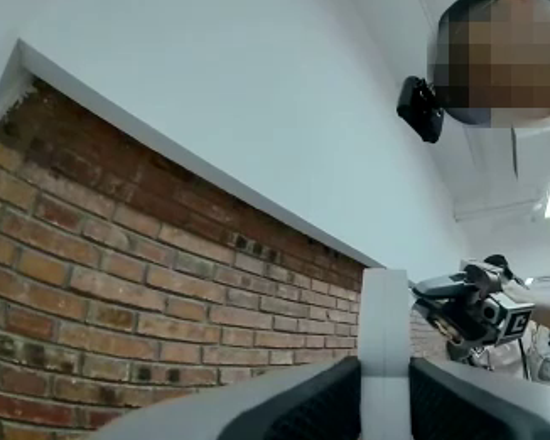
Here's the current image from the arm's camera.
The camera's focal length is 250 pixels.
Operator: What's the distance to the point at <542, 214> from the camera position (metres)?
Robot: 2.34 m.
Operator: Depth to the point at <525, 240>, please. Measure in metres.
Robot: I'd say 2.59 m.
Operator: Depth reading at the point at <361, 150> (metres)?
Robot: 1.23 m.
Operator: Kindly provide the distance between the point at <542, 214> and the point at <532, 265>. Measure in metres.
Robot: Approximately 0.99 m.
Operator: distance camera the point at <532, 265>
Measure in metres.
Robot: The camera is 2.66 m from the point at <532, 265>.
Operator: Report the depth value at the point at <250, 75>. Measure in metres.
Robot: Estimated at 0.77 m.
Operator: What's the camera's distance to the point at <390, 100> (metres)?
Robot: It's about 1.70 m away.
